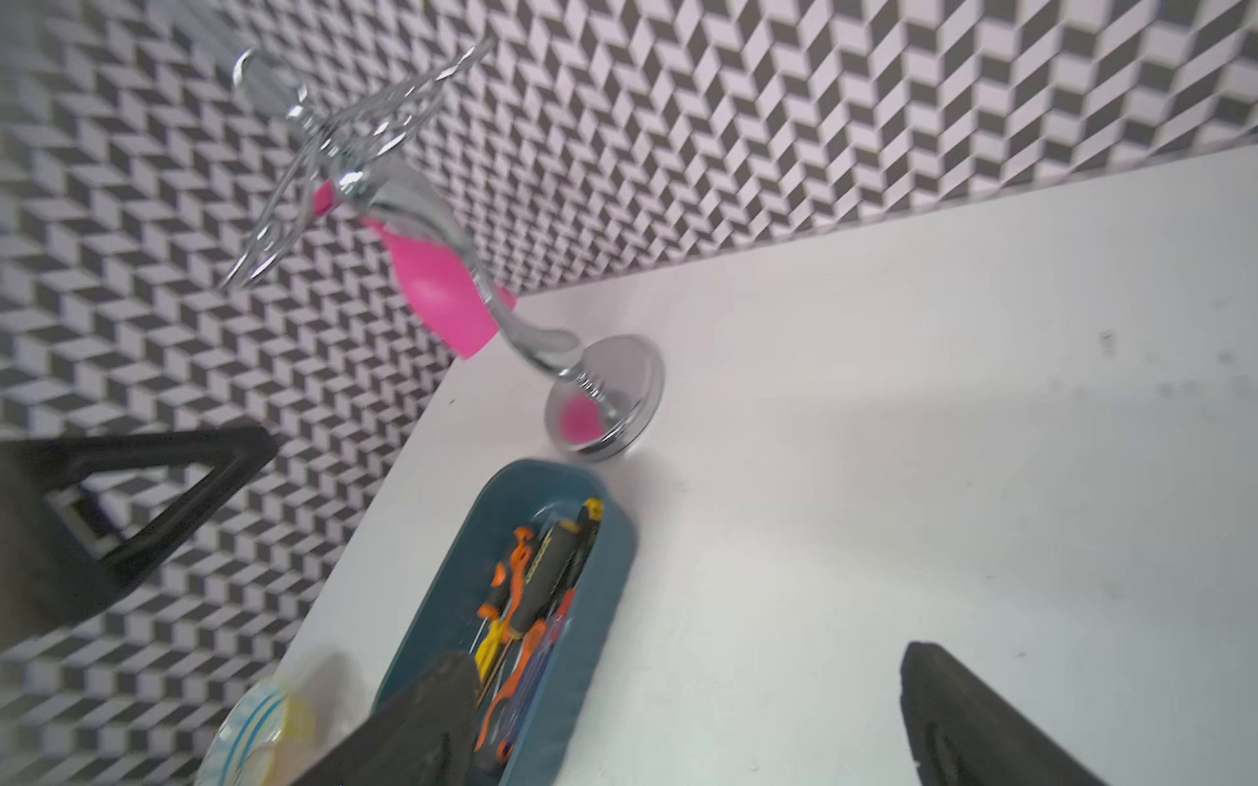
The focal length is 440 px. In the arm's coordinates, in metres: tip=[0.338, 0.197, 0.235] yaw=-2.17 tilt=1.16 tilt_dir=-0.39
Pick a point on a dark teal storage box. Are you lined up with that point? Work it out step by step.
Dark teal storage box: pixel (534, 489)
Going straight down, the gripper lands at: (839, 728)
Gap right in the picture ~ -0.239 m
Gap up in the picture ~ 0.183 m
Picture right, in the arm's axes = (cos(yaw), sin(yaw)) = (cos(-2.17), sin(-2.17)) = (-0.564, -0.826)
Picture up, in the arm's axes = (-sin(yaw), cos(yaw)) = (0.826, -0.564)
Move = gap right * picture right + gap up * picture up = -0.239 * (-0.564, -0.826) + 0.183 * (0.826, -0.564) = (0.286, 0.094) m
Goal = tip + move = (0.338, 0.197) + (0.286, 0.094) = (0.624, 0.291) m
Length of the move = sqrt(0.286**2 + 0.094**2) = 0.301 m
Lined up (within 0.02 m)? 0.301 >= 0.02, so no
